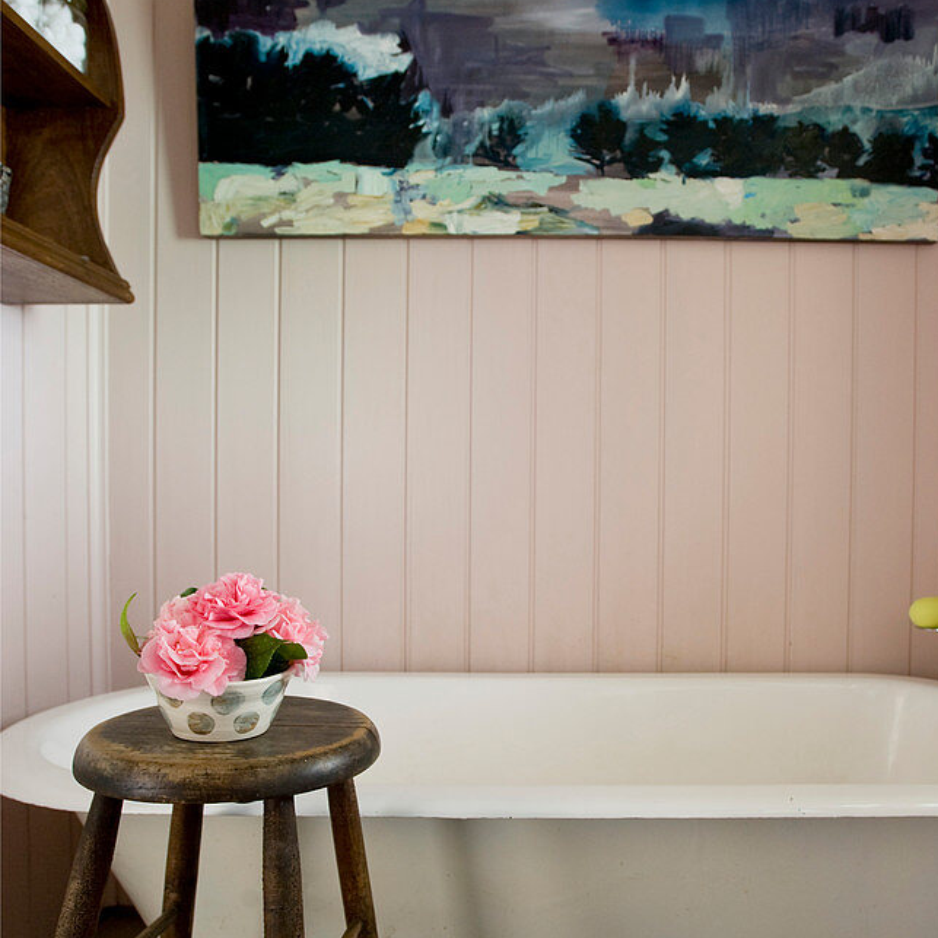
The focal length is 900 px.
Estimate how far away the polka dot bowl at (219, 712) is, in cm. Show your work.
Edges: (148, 681), (292, 675)
Actual size ~ 15.7 cm
Apparent size = sqrt((292 - 148)**2 + (681 - 675)**2) = 144 px
Distance from the camera = focal length * actual size / apparent size = 900 * 15.7 / 144 = 98.1 cm
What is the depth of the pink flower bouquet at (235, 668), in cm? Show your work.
Edges: (123, 636), (326, 636)
Actual size ~ 22.0 cm
Apparent size = 326 - 123 = 203 px
Distance from the camera = focal length * actual size / apparent size = 900 * 22.0 / 203 = 97.5 cm
